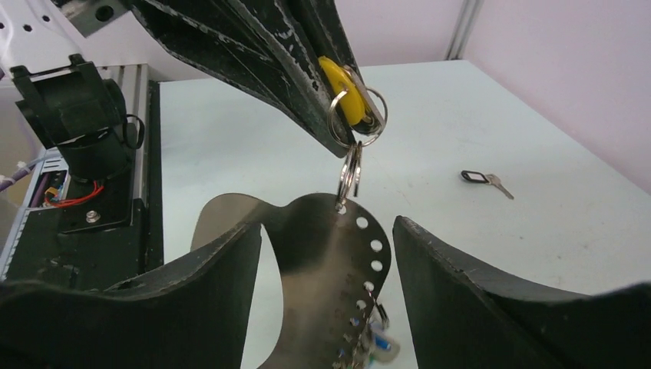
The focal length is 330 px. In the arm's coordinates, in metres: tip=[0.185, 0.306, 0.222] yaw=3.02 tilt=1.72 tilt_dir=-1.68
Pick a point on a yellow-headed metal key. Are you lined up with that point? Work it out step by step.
Yellow-headed metal key: pixel (344, 83)
Where the gripper would land if lowered straight down: (327, 223)
Error right in the image ~ -0.002 m
Error up in the image ~ -0.012 m (measured in the arm's xy plane; from this camera angle, the point appears above the landing spot)
Image right, in the arm's axes = (cos(yaw), sin(yaw)) = (cos(3.02), sin(3.02)) = (-0.993, 0.121)
Image up, in the arm's axes = (-sin(yaw), cos(yaw)) = (-0.121, -0.993)
Move = error right * image right + error up * image up = -0.002 * (-0.993, 0.121) + (-0.012) * (-0.121, -0.993) = (0.003, 0.012) m
New position = tip + move = (0.185, 0.306) + (0.003, 0.012) = (0.188, 0.318) m
Length of the move = sqrt(0.003**2 + 0.012**2) = 0.012 m
Lined up (within 0.02 m)? 0.012 < 0.02, so yes
